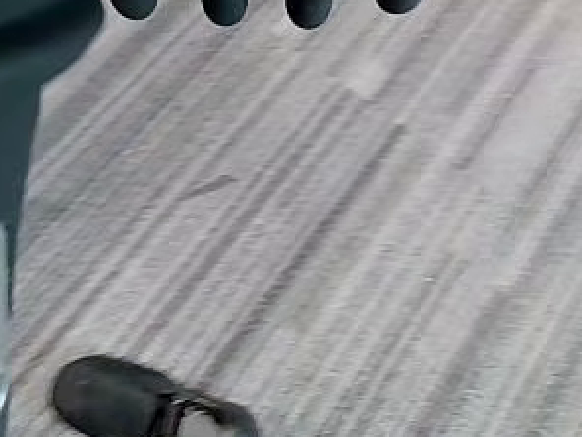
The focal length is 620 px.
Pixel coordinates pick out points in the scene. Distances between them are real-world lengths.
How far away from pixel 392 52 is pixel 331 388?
346 millimetres

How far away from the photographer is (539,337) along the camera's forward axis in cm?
61.5

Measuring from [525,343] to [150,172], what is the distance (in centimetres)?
39.2

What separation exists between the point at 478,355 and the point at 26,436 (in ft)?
1.327

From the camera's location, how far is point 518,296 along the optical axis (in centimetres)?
62.1

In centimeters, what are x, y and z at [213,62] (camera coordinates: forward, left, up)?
(62.0, 8.0, 16.1)

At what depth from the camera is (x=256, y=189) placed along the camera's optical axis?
0.599 m

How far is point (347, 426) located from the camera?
572 mm

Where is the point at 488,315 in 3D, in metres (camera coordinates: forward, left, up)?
(0.613, -0.188, -0.091)

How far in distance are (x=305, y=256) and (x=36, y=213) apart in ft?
0.829

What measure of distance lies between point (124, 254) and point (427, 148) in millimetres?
318

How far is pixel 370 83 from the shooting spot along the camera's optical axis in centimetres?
64.2

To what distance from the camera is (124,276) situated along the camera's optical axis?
562mm

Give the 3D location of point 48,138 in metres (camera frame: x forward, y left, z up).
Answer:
(0.578, 0.232, 0.076)

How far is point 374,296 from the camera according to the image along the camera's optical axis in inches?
23.55

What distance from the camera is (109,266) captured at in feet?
1.842

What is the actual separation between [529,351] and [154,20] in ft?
1.615

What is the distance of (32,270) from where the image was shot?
55.0 cm
